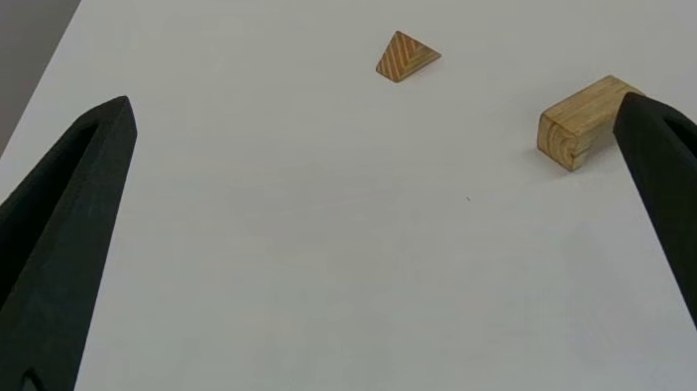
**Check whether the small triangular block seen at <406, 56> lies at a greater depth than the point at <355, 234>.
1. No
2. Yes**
2

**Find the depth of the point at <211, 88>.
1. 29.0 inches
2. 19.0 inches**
2

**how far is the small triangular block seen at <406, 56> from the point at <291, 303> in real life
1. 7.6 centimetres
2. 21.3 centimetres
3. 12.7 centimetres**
2

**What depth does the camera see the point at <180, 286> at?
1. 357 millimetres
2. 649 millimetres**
1

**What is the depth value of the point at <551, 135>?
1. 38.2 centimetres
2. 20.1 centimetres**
1

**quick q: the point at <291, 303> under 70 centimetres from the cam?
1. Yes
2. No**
1

